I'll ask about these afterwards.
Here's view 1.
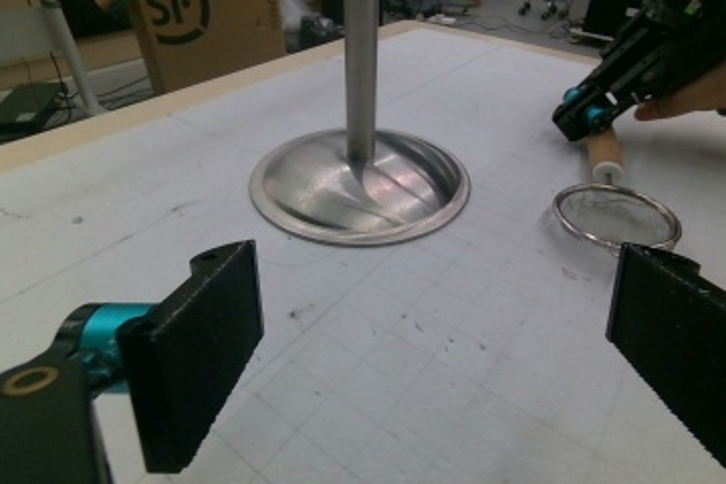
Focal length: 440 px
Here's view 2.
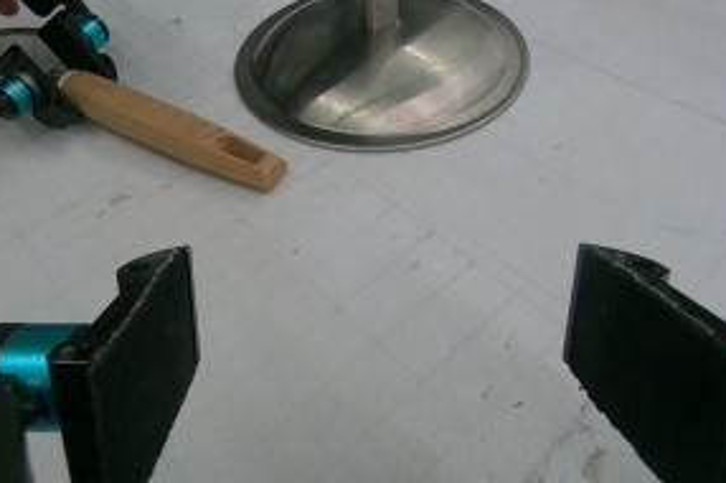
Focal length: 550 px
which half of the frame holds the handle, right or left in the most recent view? left
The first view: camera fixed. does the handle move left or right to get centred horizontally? left
